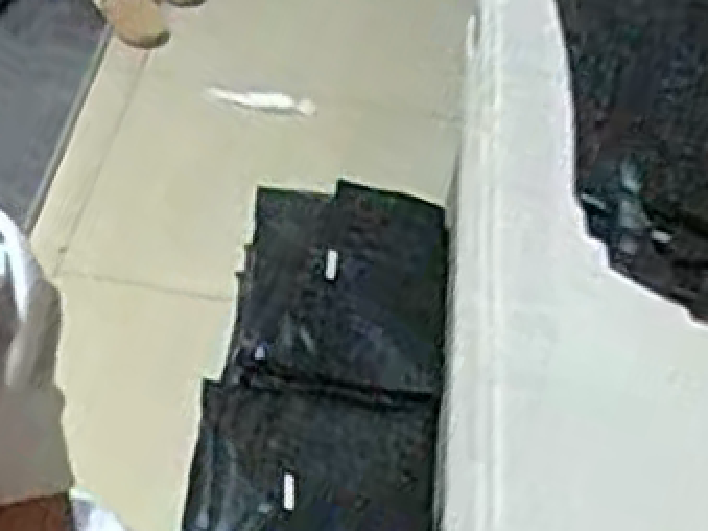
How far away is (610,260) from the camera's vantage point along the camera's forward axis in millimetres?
572

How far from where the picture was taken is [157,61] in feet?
7.041

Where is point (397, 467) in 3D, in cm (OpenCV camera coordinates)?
(3.8, 17.9, 121.5)

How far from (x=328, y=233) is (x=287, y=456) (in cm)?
29.5

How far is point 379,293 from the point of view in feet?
4.510

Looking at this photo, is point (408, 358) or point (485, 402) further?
point (408, 358)

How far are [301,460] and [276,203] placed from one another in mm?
364

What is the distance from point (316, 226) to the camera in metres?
1.456

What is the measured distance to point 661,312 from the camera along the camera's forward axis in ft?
1.804

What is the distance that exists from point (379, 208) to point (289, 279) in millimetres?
128

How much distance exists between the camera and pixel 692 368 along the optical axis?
1.765 feet

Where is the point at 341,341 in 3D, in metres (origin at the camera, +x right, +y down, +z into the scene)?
(-0.013, 0.075, 1.340)

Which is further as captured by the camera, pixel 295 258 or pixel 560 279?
pixel 295 258

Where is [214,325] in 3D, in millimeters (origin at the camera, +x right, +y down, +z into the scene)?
(-171, 73, 1645)

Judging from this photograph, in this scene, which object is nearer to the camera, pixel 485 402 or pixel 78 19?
pixel 485 402

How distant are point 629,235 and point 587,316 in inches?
1.71

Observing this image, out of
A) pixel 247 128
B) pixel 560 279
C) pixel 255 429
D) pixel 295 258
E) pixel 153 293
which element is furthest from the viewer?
pixel 247 128

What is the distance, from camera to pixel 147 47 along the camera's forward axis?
215.3 centimetres

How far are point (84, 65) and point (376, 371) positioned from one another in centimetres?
110.3

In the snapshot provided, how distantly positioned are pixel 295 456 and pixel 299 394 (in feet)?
0.262

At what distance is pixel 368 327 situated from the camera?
1.348 metres

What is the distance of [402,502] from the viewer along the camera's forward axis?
3.886 feet

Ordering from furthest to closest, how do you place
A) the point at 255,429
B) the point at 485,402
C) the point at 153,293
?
the point at 153,293 > the point at 255,429 > the point at 485,402
